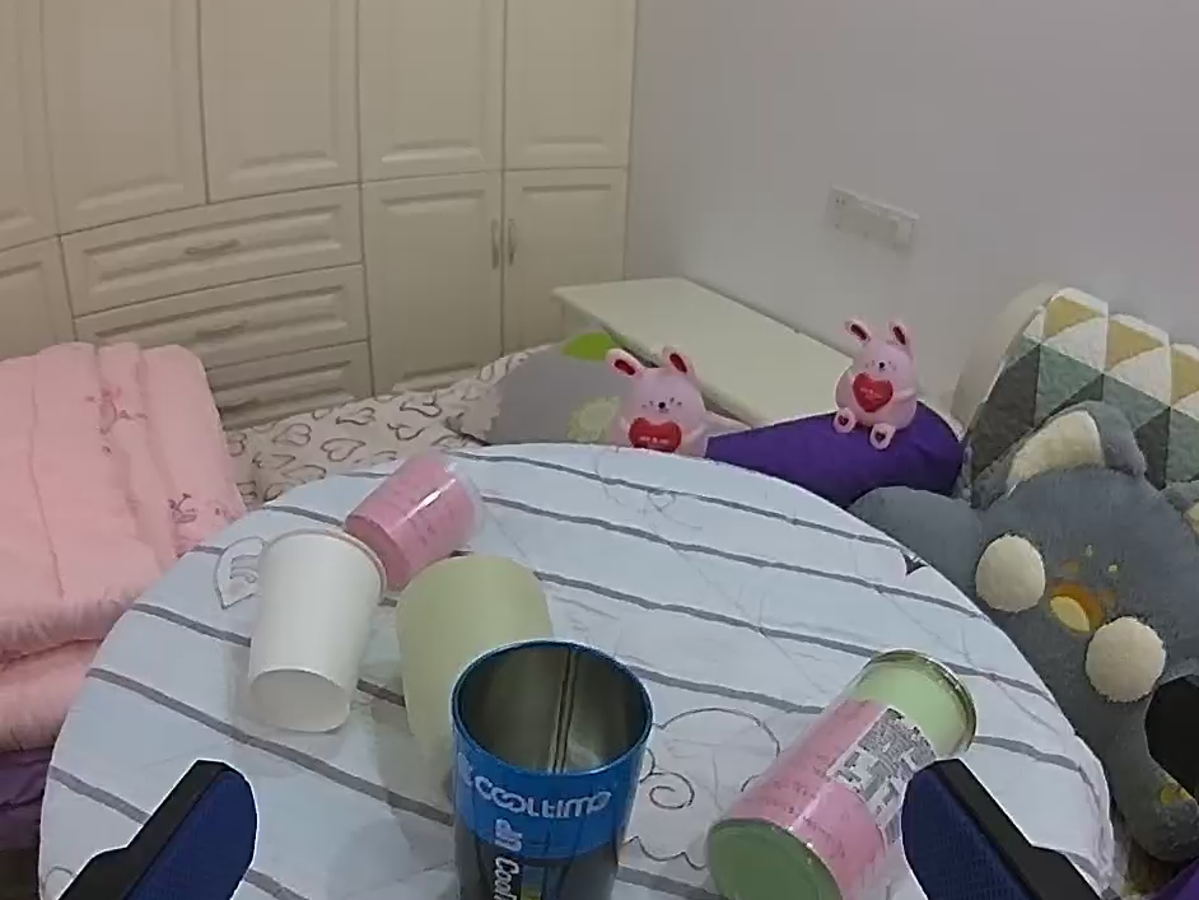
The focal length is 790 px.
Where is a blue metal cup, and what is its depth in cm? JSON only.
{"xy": [551, 723], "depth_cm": 29.5}
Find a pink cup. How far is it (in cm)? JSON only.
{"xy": [416, 516], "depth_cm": 45.5}
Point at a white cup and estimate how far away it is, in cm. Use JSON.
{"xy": [318, 579], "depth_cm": 37.8}
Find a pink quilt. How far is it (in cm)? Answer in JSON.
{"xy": [92, 470], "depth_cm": 93.3}
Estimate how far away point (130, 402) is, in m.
1.175
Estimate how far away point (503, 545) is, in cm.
51.0
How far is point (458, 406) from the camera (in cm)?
168.8
